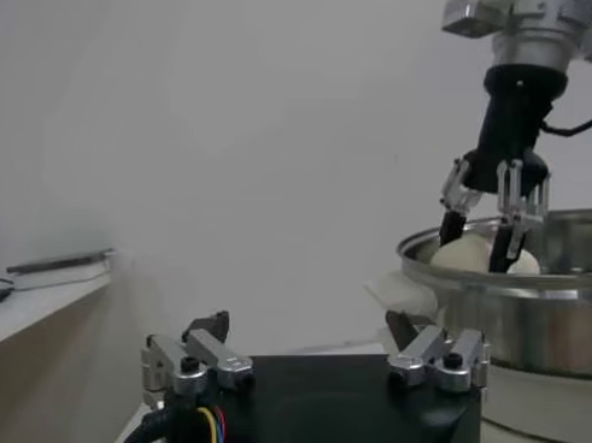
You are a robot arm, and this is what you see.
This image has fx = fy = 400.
Of point (538, 419) and point (56, 94), is the latter farther from the camera? Yep
So which is further, point (194, 117) or point (472, 260)? Of point (194, 117) and point (472, 260), the one with the larger depth is point (194, 117).
Let me know the depth of point (572, 346). In cm, please. From the viewpoint of this photo, point (572, 346) is 26.7 centimetres away.
Identify the one closer to the camera: point (349, 183) or point (508, 376). Between point (349, 183) and point (508, 376), the lens is nearest to point (508, 376).
